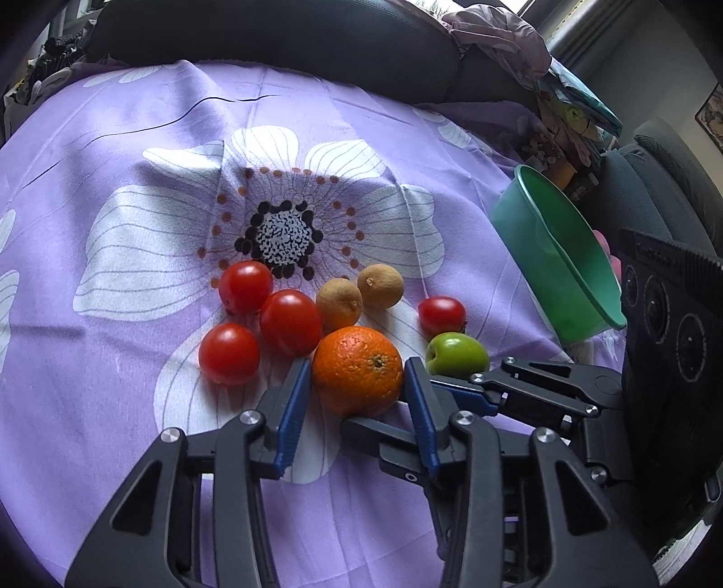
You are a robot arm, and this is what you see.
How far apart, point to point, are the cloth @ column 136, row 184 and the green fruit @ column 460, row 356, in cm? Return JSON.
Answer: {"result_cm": 20.5}
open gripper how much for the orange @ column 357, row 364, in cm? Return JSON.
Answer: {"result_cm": 3.7}
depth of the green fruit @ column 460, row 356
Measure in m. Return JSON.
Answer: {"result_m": 0.141}
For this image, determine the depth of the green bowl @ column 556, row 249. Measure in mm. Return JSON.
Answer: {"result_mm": 168}
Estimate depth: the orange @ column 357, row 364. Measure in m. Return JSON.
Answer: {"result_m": 0.105}
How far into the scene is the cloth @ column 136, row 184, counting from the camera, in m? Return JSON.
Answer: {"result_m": 0.106}
